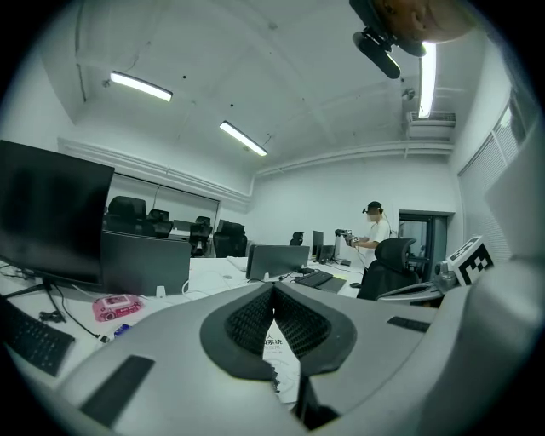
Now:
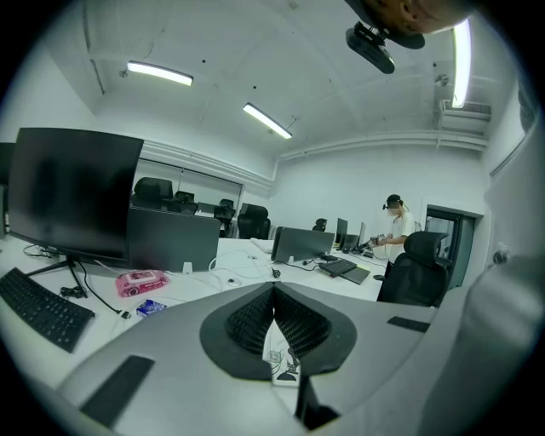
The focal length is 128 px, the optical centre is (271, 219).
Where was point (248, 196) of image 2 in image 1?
[225, 212]
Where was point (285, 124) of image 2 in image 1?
[260, 142]
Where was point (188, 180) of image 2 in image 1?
[164, 196]
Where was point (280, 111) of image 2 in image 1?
[256, 129]
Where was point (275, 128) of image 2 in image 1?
[251, 145]
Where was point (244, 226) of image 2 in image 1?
[222, 243]
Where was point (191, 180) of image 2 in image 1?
[167, 196]
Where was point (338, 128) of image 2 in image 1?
[311, 144]
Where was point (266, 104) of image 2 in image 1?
[242, 122]
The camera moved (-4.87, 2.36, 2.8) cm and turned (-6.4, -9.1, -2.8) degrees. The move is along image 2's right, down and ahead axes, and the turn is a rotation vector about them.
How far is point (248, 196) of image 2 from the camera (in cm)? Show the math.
In image 1: (225, 212)
Lens distortion: small
With the camera's turn undone = (225, 212) rotated by (6.4, 9.1, 2.8) degrees = (247, 196)
Parallax in x = 247 − 248 = -1 px, too small to triangulate
Depth by eye ≈ 400.2 cm
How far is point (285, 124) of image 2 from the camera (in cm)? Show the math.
In image 1: (260, 142)
Lens distortion: too large to triangulate
Depth by eye ≈ 277.3 cm
